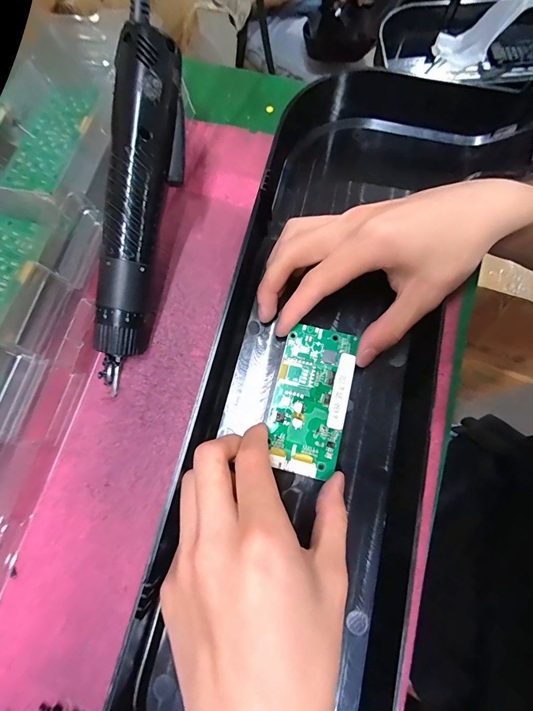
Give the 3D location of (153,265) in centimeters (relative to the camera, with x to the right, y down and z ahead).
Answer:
(-7.6, -6.0, 22.9)

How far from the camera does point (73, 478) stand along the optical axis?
22.6cm

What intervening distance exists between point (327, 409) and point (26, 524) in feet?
0.669

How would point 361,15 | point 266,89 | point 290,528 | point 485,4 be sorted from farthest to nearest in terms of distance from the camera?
point 361,15
point 485,4
point 266,89
point 290,528

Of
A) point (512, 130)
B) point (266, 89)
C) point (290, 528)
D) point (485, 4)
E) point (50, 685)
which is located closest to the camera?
point (290, 528)

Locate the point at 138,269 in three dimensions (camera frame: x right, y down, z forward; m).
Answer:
(-0.083, -0.056, 0.222)

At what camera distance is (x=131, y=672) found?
19.7cm

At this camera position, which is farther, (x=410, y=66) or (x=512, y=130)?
(x=410, y=66)

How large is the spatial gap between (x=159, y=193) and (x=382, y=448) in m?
0.218

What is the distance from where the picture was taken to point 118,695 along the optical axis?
183 millimetres

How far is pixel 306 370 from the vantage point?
22.6 centimetres

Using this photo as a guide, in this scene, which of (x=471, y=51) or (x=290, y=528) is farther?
(x=471, y=51)

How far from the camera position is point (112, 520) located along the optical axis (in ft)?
0.708

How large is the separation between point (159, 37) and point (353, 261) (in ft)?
0.565

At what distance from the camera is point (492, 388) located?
2.684 feet

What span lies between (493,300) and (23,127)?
0.603m

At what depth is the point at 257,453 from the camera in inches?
6.97

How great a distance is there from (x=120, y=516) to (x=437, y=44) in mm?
762

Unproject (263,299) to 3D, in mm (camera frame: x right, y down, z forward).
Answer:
(-2, -38, 229)

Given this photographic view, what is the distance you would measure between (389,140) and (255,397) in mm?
243

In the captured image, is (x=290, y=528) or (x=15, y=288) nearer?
(x=290, y=528)

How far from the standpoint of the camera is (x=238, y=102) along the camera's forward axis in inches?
12.45

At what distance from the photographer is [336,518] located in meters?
0.187
